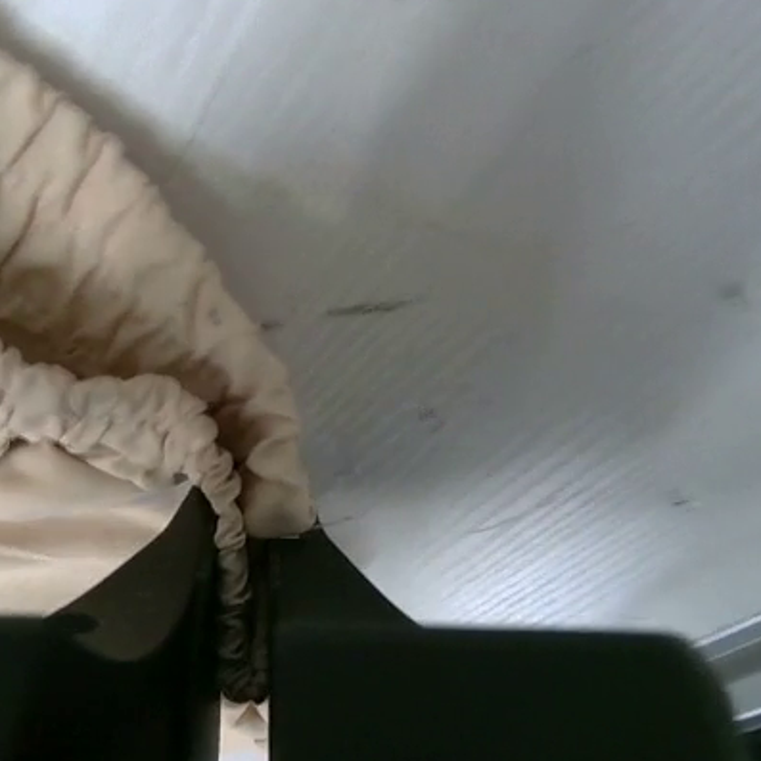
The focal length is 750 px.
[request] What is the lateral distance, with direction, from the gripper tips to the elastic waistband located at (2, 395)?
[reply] 37 mm left
